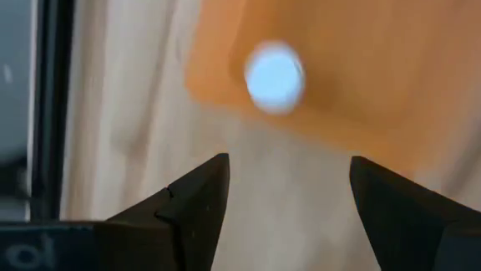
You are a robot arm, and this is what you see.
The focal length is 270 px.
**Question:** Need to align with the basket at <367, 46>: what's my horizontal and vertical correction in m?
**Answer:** right: 0.072 / up: 0.039

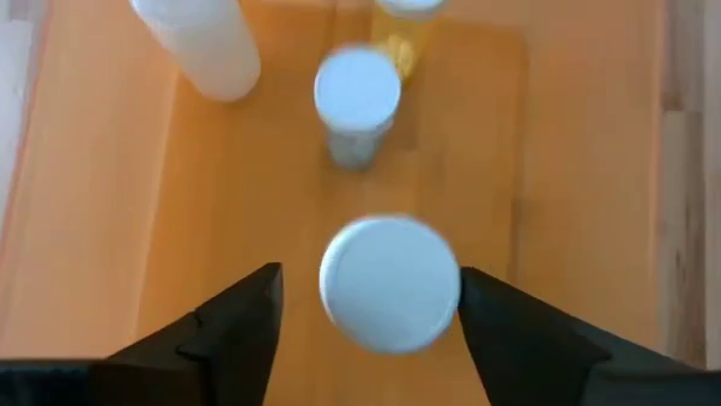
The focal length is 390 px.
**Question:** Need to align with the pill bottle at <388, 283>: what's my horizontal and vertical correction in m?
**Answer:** right: 0.002 / up: 0.005

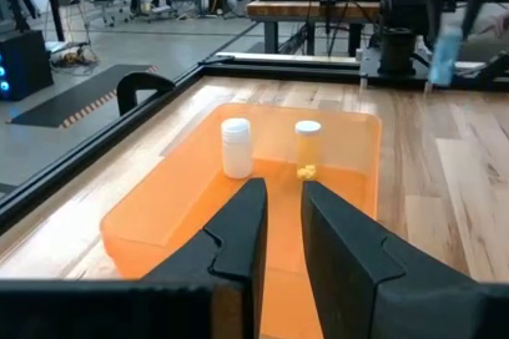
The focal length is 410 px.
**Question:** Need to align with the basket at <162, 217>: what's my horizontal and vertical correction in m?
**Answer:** left: 0.092 / down: 0.144

